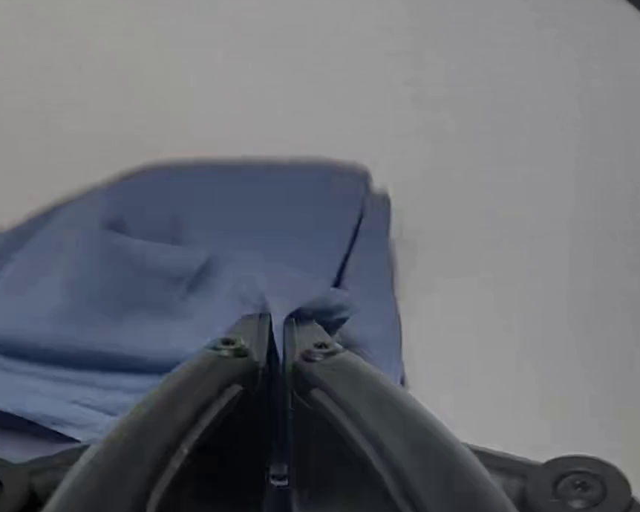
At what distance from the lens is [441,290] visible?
0.210 meters

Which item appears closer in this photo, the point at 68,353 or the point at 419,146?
the point at 68,353

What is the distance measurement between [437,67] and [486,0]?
0.185 meters

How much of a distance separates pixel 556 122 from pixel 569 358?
18.5cm

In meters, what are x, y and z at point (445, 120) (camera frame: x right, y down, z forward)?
(0.091, -0.093, 0.283)

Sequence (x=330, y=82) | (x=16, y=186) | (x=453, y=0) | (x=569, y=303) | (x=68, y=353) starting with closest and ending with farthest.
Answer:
(x=68, y=353) → (x=569, y=303) → (x=16, y=186) → (x=330, y=82) → (x=453, y=0)

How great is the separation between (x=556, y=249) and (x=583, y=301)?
0.035m

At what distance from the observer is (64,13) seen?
0.438 meters

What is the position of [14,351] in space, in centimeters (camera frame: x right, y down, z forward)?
(-12.7, 5.0, 15.1)

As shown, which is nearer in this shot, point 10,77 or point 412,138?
point 412,138

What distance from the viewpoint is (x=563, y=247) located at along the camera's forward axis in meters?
0.220

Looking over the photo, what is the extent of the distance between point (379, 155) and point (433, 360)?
5.33 inches

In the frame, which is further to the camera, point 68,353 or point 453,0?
point 453,0

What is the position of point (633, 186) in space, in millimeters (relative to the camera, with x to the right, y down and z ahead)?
(218, -32, 241)

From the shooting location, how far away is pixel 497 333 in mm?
196

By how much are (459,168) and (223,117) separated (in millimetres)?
172

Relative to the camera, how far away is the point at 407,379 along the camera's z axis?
18.7 cm

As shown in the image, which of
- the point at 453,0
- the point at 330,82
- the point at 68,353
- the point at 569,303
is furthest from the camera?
the point at 453,0

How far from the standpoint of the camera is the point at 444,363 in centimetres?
19.0

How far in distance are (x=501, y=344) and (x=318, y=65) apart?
10.24 inches

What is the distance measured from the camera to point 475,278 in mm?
214

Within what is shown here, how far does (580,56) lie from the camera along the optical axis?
1.096 ft

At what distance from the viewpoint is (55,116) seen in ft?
0.984
